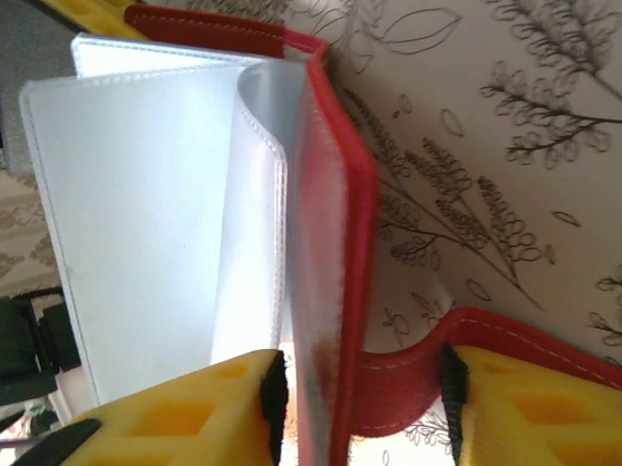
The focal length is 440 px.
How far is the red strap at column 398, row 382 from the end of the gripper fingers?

0.9 cm

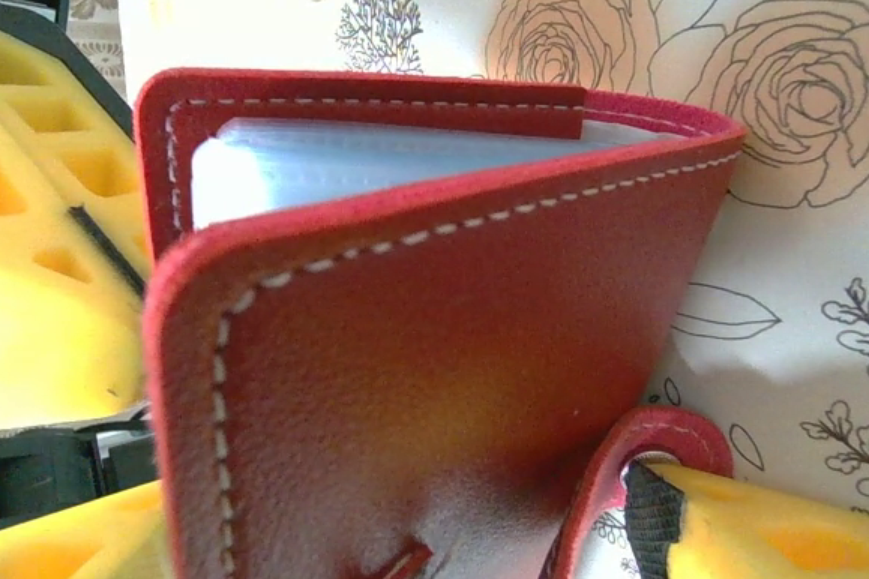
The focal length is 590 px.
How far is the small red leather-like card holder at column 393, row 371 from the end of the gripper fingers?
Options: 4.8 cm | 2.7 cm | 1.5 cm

4.8 cm

